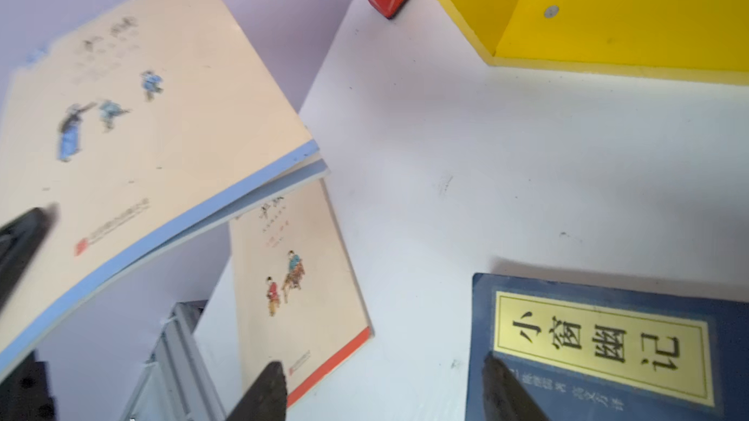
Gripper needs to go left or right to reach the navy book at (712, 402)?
right
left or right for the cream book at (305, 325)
left
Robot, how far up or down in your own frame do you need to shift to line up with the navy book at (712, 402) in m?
down: 0.056
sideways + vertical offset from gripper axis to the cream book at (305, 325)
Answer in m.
left: 0.070 and down: 0.176
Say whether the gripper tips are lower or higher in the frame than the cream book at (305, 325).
lower
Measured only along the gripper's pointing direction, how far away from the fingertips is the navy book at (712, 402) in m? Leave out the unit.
0.033
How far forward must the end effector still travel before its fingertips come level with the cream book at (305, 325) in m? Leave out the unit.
0.177
